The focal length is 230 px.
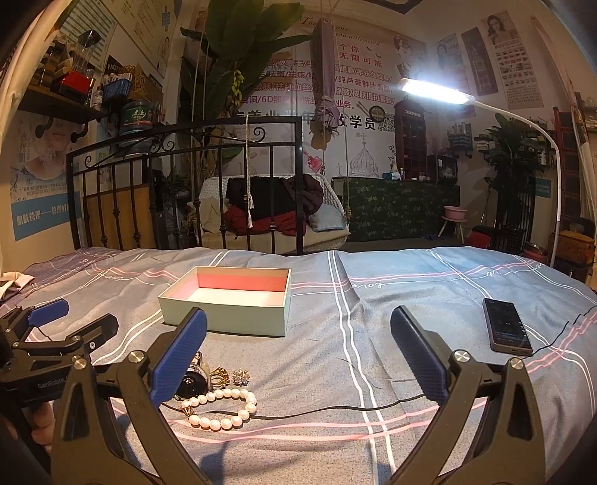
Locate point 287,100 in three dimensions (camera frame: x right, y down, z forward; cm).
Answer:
(-12.0, -173.9, 246.5)

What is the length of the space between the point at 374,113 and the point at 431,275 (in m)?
2.97

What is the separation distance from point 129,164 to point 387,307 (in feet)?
3.81

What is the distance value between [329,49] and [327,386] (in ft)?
10.25

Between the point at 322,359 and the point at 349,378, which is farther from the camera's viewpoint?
the point at 322,359

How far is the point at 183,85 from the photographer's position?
1988 millimetres

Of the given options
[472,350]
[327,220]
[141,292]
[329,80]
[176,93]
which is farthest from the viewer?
[329,80]

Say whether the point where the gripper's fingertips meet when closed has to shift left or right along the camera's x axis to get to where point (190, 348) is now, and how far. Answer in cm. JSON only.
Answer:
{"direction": "left", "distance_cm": 4.7}

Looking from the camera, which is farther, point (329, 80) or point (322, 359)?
point (329, 80)

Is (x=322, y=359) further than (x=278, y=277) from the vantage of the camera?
No

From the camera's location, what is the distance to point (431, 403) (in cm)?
15.1

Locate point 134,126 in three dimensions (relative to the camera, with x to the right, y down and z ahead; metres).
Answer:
(-1.084, -0.759, 1.096)

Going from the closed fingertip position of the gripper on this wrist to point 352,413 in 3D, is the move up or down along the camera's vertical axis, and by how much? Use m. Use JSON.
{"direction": "down", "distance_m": 0.114}

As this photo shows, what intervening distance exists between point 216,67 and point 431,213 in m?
2.97

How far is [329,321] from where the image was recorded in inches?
12.91

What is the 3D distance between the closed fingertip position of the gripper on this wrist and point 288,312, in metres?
0.24

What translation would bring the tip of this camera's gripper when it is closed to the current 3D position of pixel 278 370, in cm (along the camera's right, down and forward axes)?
(-2.3, 10.8, 9.9)

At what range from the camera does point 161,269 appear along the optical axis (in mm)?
490

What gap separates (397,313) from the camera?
9.9 cm

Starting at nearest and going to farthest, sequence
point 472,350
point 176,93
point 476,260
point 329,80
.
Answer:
point 472,350, point 476,260, point 176,93, point 329,80

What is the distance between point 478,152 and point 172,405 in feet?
11.61

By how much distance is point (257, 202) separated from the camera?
1674 mm

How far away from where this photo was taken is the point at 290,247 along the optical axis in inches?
60.56

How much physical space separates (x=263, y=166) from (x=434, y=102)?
2.91 metres

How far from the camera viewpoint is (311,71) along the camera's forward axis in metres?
2.40

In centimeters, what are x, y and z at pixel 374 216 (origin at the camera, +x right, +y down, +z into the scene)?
(88.4, -28.2, 253.5)

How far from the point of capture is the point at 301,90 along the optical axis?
245.6 cm
